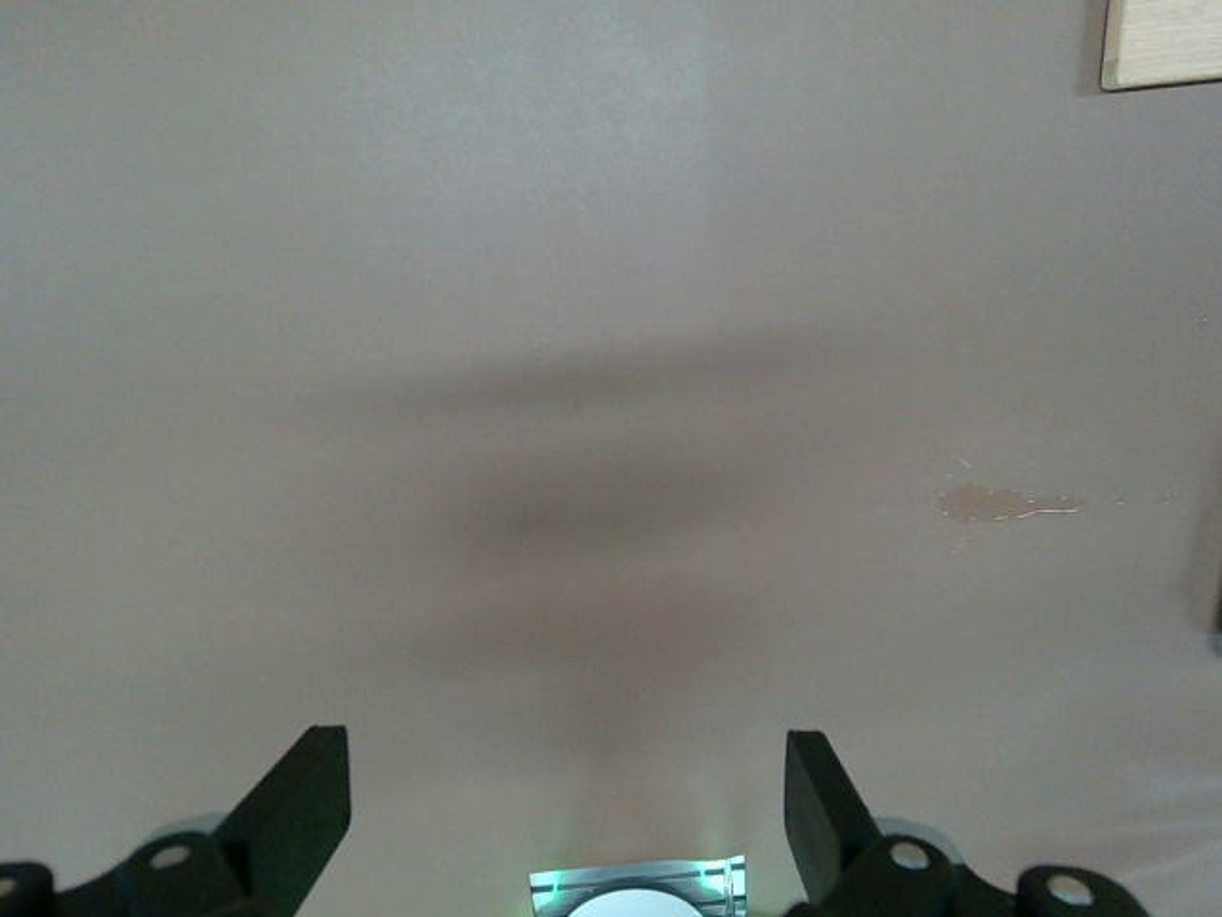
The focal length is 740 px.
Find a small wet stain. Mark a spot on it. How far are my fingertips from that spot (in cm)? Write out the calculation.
Where the fingertips would meet: at (570, 746), depth ≈ 16.4 cm
Small wet stain: at (974, 501), depth ≈ 55.5 cm
Ahead = object depth − fingertip depth = 55.5 − 16.4 = 39.1 cm
Right of the fingertips ≈ 28.0 cm
Down from the fingertips ≈ -3.6 cm
Straight-line distance = √(ahead² + right² + down²) = √(39.1² + 28.0² + (-3.6)²) = 48.2 cm
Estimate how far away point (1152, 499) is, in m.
0.56
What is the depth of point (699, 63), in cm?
45.1
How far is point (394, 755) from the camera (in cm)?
60.8
